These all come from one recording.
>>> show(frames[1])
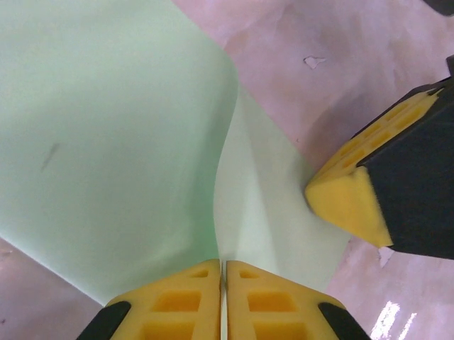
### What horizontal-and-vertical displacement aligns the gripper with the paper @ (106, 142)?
The offset is 40 mm to the left and 40 mm up.

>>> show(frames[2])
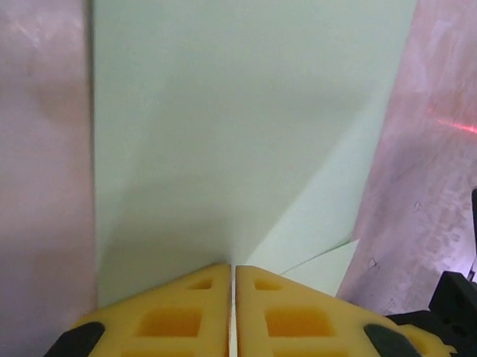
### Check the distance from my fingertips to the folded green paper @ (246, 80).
That's about 49 mm.

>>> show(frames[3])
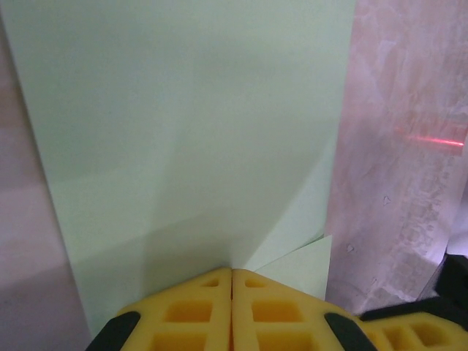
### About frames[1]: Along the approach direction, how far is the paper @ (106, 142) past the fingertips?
20 mm.

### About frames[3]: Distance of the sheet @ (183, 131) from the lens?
69 mm.

